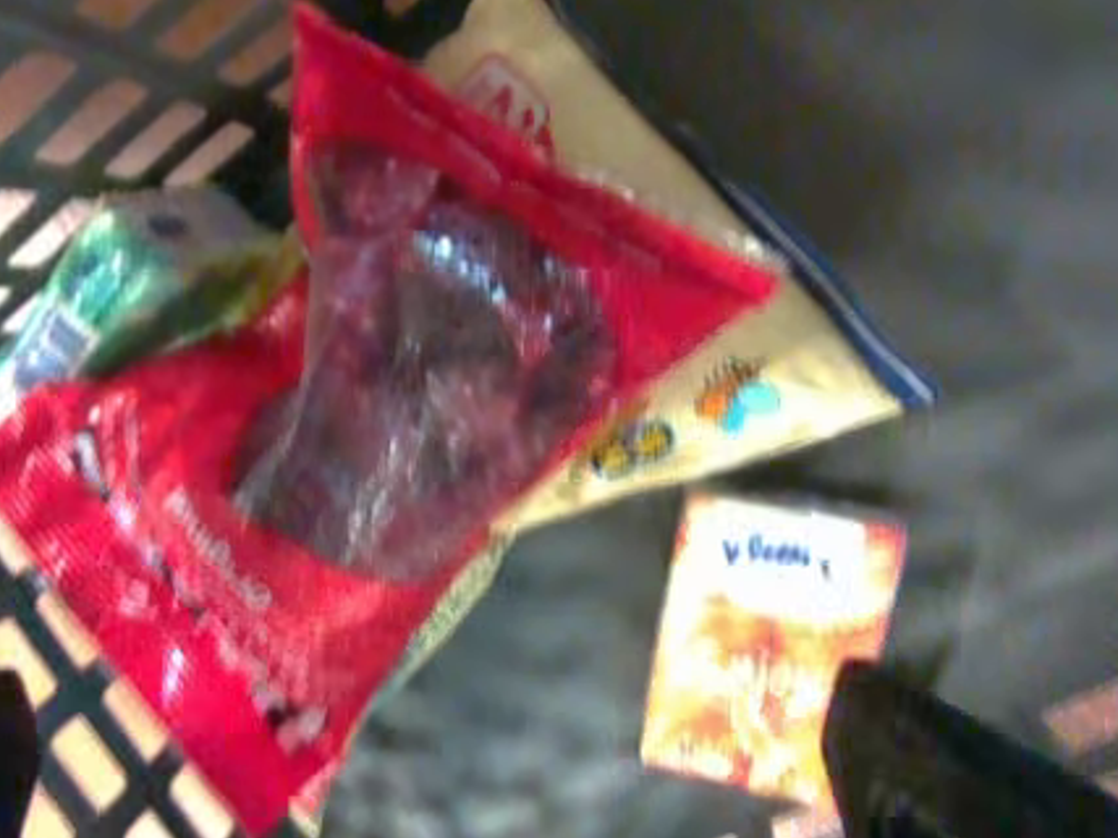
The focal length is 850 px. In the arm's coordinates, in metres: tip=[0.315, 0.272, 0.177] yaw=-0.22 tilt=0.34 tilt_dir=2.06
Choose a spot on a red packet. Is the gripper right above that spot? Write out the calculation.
Red packet: pixel (386, 436)
Where the gripper would land: (519, 504)
Offset right in the picture ~ -0.025 m
Offset up in the picture ~ 0.015 m
Picture right, in the arm's axes = (cos(yaw), sin(yaw)) = (cos(-0.22), sin(-0.22)) = (0.976, -0.218)
Picture up, in the arm's axes = (-sin(yaw), cos(yaw)) = (0.218, 0.976)
Move = offset right * picture right + offset up * picture up = -0.025 * (0.976, -0.218) + 0.015 * (0.218, 0.976) = (-0.021, 0.020) m
New position = tip + move = (0.315, 0.272) + (-0.021, 0.020) = (0.294, 0.292) m
Length of the move = sqrt((-0.021)**2 + 0.020**2) = 0.029 m
Lined up (within 0.02 m)? 0.029 >= 0.02, so no
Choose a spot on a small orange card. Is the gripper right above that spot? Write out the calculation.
Small orange card: pixel (773, 645)
Where the gripper would land: (519, 504)
Offset right in the picture ~ 0.058 m
Offset up in the picture ~ -0.044 m
Picture right, in the arm's axes = (cos(yaw), sin(yaw)) = (cos(-0.22), sin(-0.22)) = (0.976, -0.218)
Picture up, in the arm's axes = (-sin(yaw), cos(yaw)) = (0.218, 0.976)
Move = offset right * picture right + offset up * picture up = 0.058 * (0.976, -0.218) + (-0.044) * (0.218, 0.976) = (0.047, -0.056) m
New position = tip + move = (0.315, 0.272) + (0.047, -0.056) = (0.362, 0.216) m
Length of the move = sqrt(0.047**2 + (-0.056)**2) = 0.073 m
Lined up (within 0.02 m)? 0.073 >= 0.02, so no
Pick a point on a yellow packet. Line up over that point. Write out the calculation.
Yellow packet: pixel (750, 360)
Where the gripper would land: (519, 504)
Offset right in the picture ~ 0.044 m
Offset up in the picture ~ 0.028 m
Picture right, in the arm's axes = (cos(yaw), sin(yaw)) = (cos(-0.22), sin(-0.22)) = (0.976, -0.218)
Picture up, in the arm's axes = (-sin(yaw), cos(yaw)) = (0.218, 0.976)
Move = offset right * picture right + offset up * picture up = 0.044 * (0.976, -0.218) + 0.028 * (0.218, 0.976) = (0.049, 0.018) m
New position = tip + move = (0.315, 0.272) + (0.049, 0.018) = (0.364, 0.290) m
Length of the move = sqrt(0.049**2 + 0.018**2) = 0.052 m
Lined up before moving (within 0.02 m)? 0.052 >= 0.02, so no
